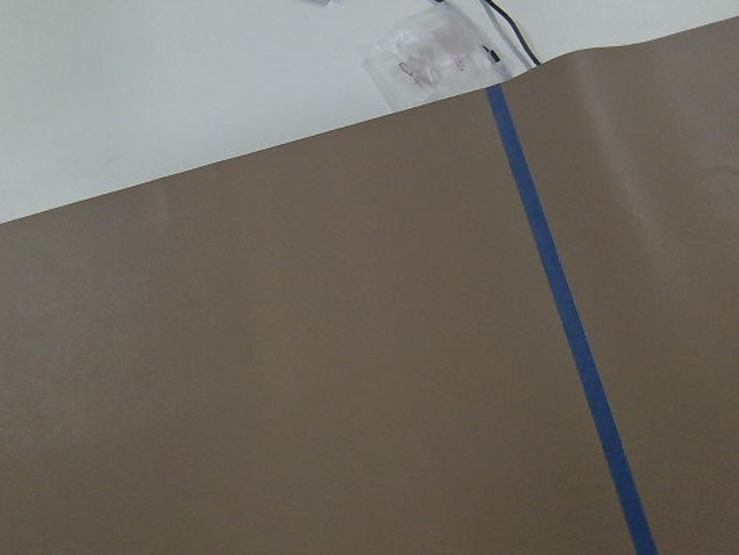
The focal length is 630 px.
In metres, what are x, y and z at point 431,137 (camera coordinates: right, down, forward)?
(0.041, -0.091, 0.411)

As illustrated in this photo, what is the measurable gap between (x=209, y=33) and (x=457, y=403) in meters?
0.436

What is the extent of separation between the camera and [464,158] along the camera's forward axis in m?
0.402

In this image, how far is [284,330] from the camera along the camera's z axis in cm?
39.0

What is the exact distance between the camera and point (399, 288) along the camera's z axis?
38.4 cm

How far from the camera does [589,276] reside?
36.6cm

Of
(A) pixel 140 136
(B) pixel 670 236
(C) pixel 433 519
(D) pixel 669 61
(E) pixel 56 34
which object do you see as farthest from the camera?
(E) pixel 56 34

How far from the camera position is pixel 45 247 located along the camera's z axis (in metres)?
0.438

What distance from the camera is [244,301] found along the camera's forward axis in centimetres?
40.0

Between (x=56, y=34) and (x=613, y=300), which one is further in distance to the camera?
(x=56, y=34)

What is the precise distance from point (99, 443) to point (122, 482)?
0.029m

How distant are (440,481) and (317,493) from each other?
2.74 inches

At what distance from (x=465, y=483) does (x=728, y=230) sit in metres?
0.209

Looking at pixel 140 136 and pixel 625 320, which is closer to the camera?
pixel 625 320

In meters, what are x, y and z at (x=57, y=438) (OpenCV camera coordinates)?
(-0.195, 0.101, 0.394)

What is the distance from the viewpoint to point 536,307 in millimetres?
366

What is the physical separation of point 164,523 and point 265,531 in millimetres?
61

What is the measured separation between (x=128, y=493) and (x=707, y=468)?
32.5cm

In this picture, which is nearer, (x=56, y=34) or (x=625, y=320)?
(x=625, y=320)

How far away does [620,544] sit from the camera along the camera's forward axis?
12.66 inches

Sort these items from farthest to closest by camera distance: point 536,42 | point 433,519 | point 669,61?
point 536,42 → point 669,61 → point 433,519

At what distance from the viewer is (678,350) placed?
345 millimetres

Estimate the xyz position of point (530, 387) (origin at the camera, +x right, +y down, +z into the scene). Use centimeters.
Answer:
(9.1, 6.2, 35.3)
